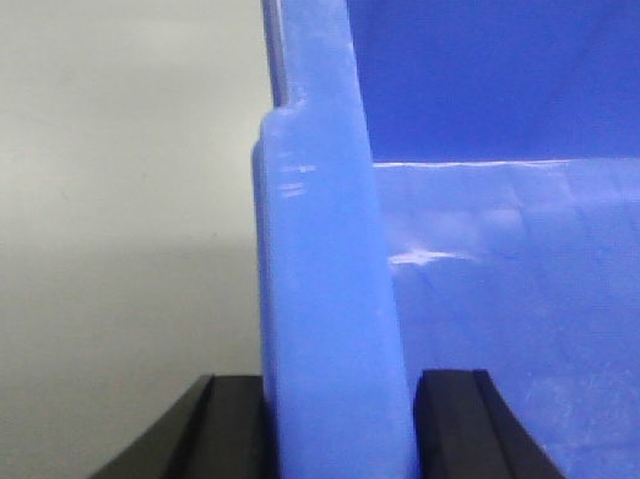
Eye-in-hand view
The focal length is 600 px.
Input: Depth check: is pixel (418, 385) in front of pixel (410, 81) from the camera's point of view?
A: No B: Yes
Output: B
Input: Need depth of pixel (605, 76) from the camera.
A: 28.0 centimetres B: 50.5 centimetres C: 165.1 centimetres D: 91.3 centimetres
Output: A
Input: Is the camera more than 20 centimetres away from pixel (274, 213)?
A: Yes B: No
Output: B
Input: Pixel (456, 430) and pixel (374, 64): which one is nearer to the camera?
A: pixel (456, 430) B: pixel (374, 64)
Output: A
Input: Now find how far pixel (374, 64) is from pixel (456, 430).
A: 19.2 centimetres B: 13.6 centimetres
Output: A
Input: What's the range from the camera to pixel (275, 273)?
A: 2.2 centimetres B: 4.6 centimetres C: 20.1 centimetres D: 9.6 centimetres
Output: D
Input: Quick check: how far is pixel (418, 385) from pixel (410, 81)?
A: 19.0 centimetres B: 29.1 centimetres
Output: A
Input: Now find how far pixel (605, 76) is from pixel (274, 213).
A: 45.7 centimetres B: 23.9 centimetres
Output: B
